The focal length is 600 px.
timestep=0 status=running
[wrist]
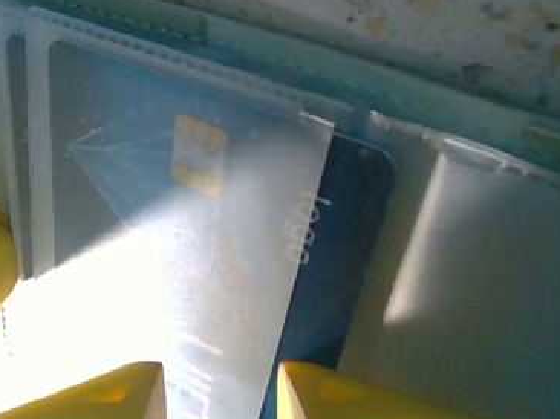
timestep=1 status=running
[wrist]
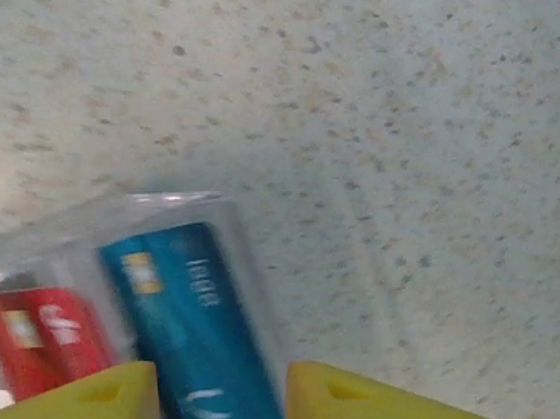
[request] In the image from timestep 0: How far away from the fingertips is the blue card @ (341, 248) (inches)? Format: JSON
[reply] {"answer_in": 1.2}
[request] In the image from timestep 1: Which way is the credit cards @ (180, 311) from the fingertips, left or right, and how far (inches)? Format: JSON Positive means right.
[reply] {"right_in": -0.4}
